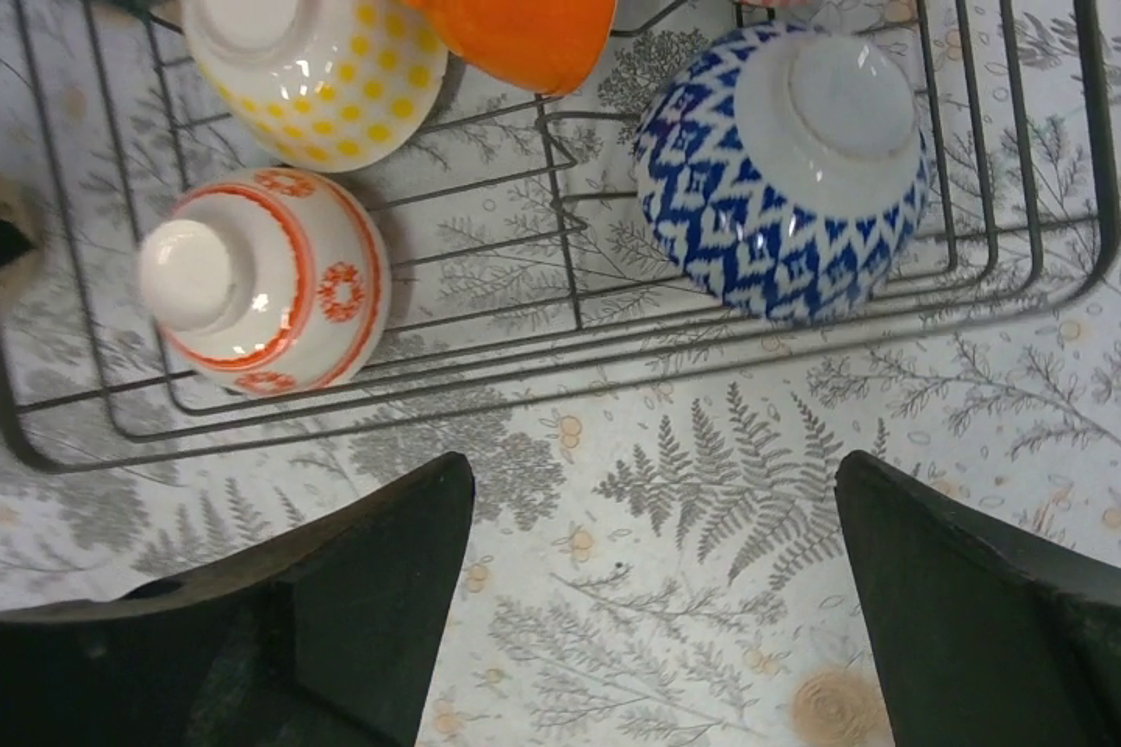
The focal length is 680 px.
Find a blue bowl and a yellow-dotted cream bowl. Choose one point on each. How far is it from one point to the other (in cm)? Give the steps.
Blue bowl: at (780, 140), depth ≈ 20.6 cm
Yellow-dotted cream bowl: at (323, 69), depth ≈ 26.9 cm
Offset in the image plane ≈ 18.0 cm
Depth offset = 26.9 - 20.6 = 6.3 cm
Distance = √(offset in the image plane² + depth offset²) = √(18.0² + 6.3²) = 19.1 cm
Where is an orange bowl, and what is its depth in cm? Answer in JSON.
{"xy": [533, 39], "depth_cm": 22.8}
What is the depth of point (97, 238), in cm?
37.5
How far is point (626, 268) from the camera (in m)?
0.332
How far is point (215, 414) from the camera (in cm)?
37.5
